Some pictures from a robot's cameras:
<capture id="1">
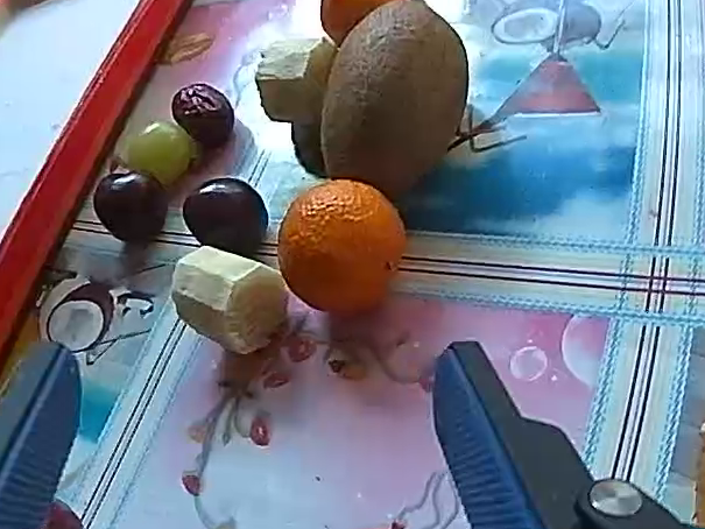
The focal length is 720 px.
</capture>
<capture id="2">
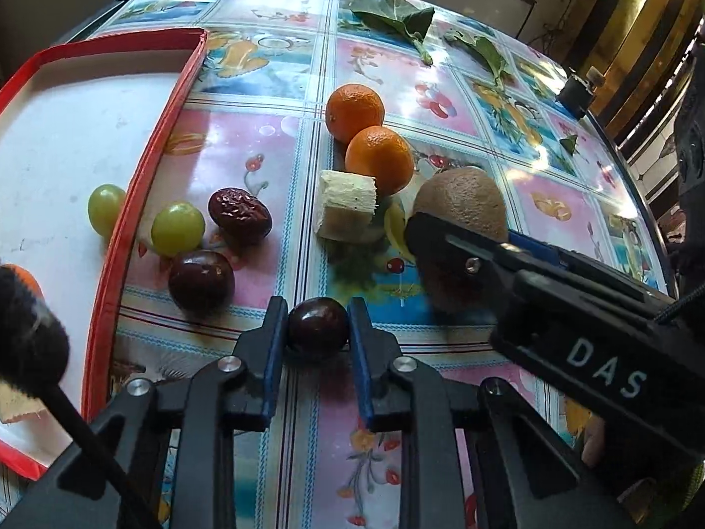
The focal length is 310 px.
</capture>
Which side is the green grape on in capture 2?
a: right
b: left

b

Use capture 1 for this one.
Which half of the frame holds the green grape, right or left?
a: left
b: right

a

